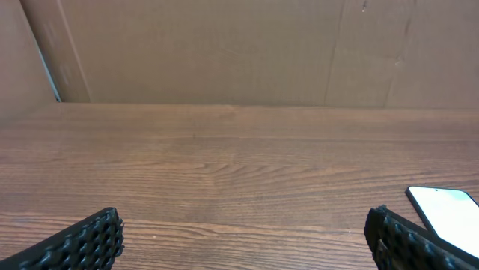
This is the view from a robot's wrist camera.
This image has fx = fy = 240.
The straight-line distance between the gripper tips and the phone is 34.5 cm.
